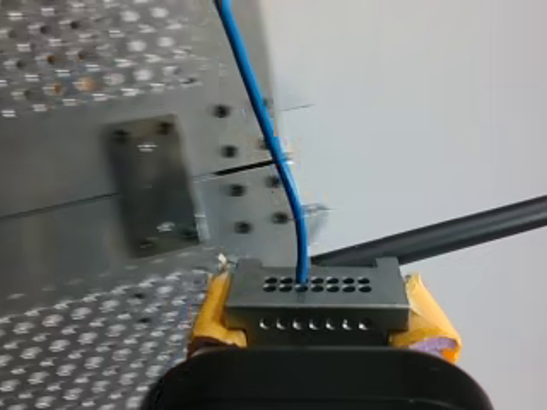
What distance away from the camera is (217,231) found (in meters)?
0.40

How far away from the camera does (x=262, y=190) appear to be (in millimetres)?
404

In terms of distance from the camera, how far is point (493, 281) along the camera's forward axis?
0.48 m

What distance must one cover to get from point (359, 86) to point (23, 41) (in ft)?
0.82

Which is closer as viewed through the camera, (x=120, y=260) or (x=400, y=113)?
(x=120, y=260)

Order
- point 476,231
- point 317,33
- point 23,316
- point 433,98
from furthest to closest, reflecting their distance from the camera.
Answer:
point 476,231
point 433,98
point 317,33
point 23,316

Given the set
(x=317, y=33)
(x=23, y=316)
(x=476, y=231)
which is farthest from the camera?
(x=476, y=231)

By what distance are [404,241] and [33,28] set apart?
0.34 metres

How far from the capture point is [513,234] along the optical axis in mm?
483

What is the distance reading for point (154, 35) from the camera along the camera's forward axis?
14.78 inches

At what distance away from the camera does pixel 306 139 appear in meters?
0.43

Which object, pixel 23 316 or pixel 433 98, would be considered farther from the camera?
pixel 433 98

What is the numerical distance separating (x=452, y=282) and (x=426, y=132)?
144 mm

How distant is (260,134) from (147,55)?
9.7 cm

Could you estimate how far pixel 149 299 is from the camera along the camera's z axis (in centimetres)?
39.9

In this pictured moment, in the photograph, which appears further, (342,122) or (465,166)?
(465,166)

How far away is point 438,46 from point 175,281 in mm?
294

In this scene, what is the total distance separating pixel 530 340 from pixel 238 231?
0.32 meters

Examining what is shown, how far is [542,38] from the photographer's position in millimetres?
450

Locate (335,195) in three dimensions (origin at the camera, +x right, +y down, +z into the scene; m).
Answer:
(0.055, -0.008, 0.447)

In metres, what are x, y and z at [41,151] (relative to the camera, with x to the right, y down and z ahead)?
(-0.160, -0.037, 0.372)

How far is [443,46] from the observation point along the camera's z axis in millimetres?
440

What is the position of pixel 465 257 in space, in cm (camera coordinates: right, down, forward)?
(18.2, 4.9, 47.5)
